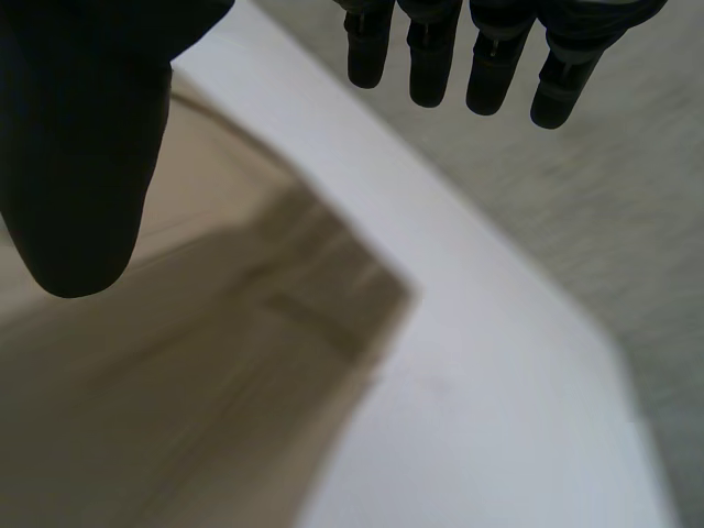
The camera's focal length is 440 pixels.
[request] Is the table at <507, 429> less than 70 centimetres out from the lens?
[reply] Yes.
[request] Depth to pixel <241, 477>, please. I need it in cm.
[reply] About 16.8 centimetres.
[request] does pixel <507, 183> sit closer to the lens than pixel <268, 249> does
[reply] No.
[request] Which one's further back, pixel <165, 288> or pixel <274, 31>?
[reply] Pixel <274, 31>.
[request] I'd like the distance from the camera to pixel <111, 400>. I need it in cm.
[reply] About 15.8 centimetres.
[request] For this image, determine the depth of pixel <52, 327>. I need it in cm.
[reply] About 16.2 centimetres.
